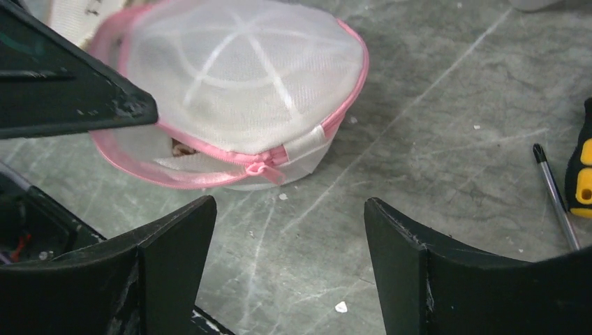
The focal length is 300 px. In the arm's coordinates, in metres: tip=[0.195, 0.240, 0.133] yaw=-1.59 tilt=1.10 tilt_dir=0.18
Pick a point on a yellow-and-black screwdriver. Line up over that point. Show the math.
Yellow-and-black screwdriver: pixel (578, 174)
Where the gripper would land: (346, 213)
Offset right in the picture ~ 0.159 m
Offset up in the picture ~ 0.022 m
Picture right, in the arm's axes = (cos(yaw), sin(yaw)) = (cos(-1.59), sin(-1.59)) = (-0.019, -1.000)
Picture up, in the arm's axes = (-sin(yaw), cos(yaw)) = (1.000, -0.019)
Move = offset right * picture right + offset up * picture up = 0.159 * (-0.019, -1.000) + 0.022 * (1.000, -0.019) = (0.019, -0.159) m
Target = tip + move = (0.195, 0.240) + (0.019, -0.159) = (0.214, 0.081) m
Length of the move = sqrt(0.019**2 + (-0.159)**2) = 0.160 m
Lined up before the move (within 0.02 m)? 0.160 >= 0.02, so no
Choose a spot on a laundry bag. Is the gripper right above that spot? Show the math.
Laundry bag: pixel (249, 66)
Where the gripper would land: (346, 213)
Offset right in the picture ~ -0.030 m
Offset up in the picture ~ 0.083 m
Picture right, in the arm's axes = (cos(yaw), sin(yaw)) = (cos(-1.59), sin(-1.59)) = (-0.019, -1.000)
Picture up, in the arm's axes = (-sin(yaw), cos(yaw)) = (1.000, -0.019)
Move = offset right * picture right + offset up * picture up = -0.030 * (-0.019, -1.000) + 0.083 * (1.000, -0.019) = (0.084, 0.028) m
Target = tip + move = (0.195, 0.240) + (0.084, 0.028) = (0.279, 0.268) m
Length of the move = sqrt(0.084**2 + 0.028**2) = 0.089 m
Lined up (within 0.02 m)? 0.089 >= 0.02, so no
